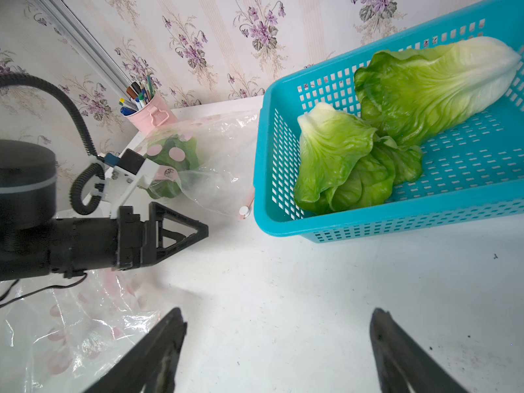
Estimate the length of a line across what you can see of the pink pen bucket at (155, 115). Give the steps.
Real size ≈ 8.9 cm
Edge pixels: (137, 129), (168, 106)
Size in the image = √((168 − 137)² + (129 − 106)²) = 39 px
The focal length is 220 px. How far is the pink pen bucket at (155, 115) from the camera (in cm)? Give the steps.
Depth = focal length × real size ÷ size in the image = 220 × 8.9 ÷ 39 = 50.2 cm
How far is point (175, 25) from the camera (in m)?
0.540
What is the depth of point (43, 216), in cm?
20.8
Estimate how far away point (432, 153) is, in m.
0.304
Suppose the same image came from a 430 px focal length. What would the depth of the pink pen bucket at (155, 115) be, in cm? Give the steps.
Depth = focal length × real size ÷ size in the image = 430 × 8.9 ÷ 39 = 98.1 cm
